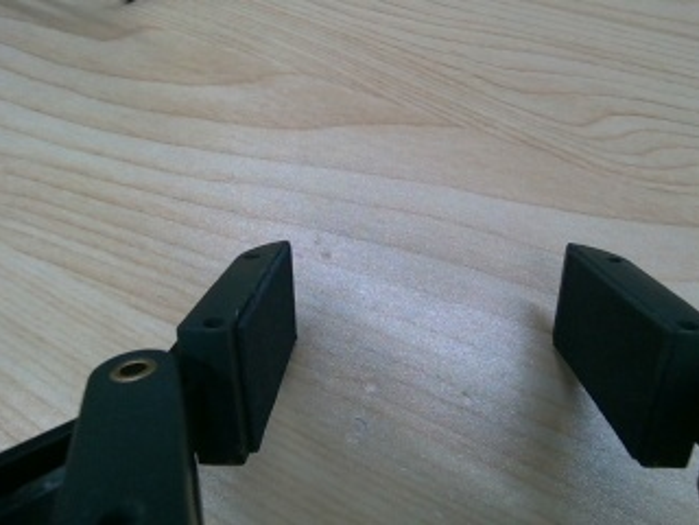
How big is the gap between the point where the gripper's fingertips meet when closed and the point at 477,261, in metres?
0.015

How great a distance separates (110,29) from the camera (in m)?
0.167

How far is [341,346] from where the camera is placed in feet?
0.349

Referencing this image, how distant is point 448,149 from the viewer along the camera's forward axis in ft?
0.433

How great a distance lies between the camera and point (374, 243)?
11.9cm

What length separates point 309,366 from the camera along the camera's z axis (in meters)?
0.105

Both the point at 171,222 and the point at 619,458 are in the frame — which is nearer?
the point at 619,458

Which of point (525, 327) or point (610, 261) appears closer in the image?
point (610, 261)

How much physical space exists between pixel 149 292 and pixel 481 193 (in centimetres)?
8.6

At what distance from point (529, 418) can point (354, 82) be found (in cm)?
10.9

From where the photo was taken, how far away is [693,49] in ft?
0.484

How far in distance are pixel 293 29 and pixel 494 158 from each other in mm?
84

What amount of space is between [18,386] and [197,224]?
52 mm

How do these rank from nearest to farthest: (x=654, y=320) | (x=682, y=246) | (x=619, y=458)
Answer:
(x=654, y=320), (x=619, y=458), (x=682, y=246)

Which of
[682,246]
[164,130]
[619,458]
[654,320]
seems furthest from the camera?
[164,130]

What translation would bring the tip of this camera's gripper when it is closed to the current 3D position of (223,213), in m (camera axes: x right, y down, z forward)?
(-0.050, -0.019, 0.015)

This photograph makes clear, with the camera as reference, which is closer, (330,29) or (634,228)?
(634,228)

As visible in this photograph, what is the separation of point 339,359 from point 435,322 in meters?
0.023

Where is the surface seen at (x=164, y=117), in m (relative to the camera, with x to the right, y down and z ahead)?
(-0.054, -0.043, 0.145)

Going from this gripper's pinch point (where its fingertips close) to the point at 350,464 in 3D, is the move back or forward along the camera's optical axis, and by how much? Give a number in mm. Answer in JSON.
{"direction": "back", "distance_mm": 17}

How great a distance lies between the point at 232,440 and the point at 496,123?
0.364 ft

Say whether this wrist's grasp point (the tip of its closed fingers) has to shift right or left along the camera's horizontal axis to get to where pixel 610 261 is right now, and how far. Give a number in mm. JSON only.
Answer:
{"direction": "right", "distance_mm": 29}

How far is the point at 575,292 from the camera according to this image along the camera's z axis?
0.083m

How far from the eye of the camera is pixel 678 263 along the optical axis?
0.110 m

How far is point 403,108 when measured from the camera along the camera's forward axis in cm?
14.1

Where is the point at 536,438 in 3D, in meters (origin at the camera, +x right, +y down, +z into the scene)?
(0.038, 0.036, 0.094)

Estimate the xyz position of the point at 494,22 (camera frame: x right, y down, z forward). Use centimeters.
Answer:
(5.0, -8.2, 15.8)
